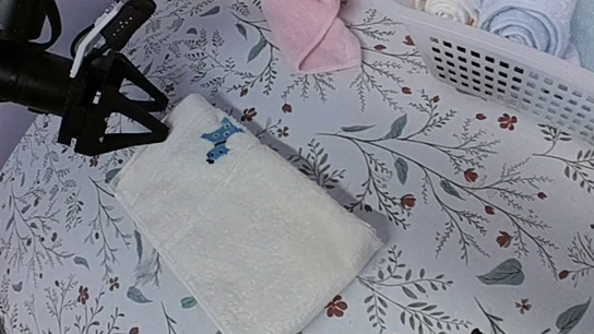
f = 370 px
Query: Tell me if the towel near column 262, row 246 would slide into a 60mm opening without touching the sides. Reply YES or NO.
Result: NO
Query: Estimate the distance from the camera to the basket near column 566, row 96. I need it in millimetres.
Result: approx. 199mm
